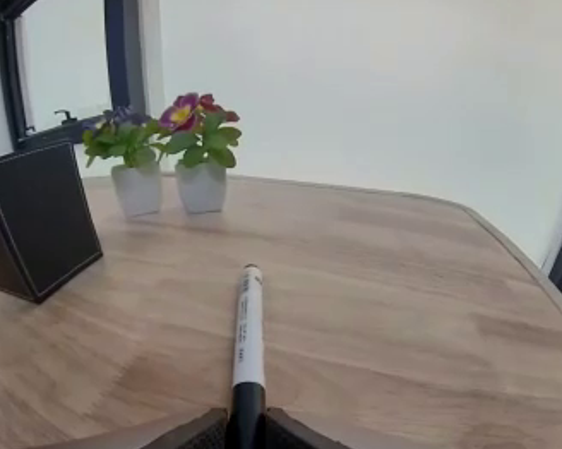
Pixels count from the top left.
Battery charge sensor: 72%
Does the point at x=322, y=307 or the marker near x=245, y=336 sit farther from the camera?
the point at x=322, y=307
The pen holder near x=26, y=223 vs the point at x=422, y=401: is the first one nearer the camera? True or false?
false
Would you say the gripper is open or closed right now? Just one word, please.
Closed
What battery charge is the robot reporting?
The robot's battery charge is reported as 72%.
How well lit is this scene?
The scene is brightly and evenly lit.
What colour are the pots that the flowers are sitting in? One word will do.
White
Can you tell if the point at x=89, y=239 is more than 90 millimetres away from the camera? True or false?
true
